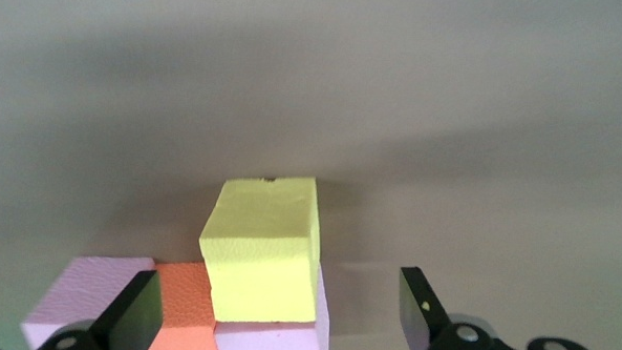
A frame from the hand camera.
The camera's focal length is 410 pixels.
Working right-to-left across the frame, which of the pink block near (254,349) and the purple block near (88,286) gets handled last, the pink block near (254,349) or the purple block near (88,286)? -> the purple block
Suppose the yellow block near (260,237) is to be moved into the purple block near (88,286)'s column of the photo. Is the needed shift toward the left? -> yes
